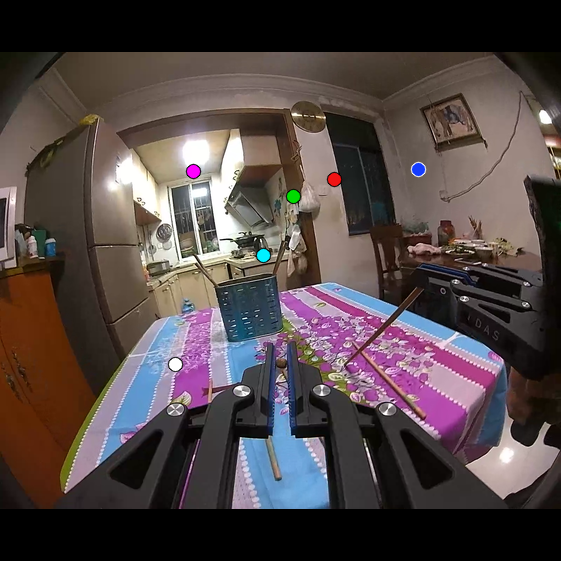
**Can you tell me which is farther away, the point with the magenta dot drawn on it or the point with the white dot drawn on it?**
The point with the magenta dot drawn on it

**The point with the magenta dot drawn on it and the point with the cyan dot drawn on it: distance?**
About 2.11 m

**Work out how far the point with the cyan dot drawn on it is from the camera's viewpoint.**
About 2.30 m

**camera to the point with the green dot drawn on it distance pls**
About 1.72 m

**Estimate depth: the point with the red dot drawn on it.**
About 1.70 m

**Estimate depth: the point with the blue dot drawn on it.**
About 1.74 m

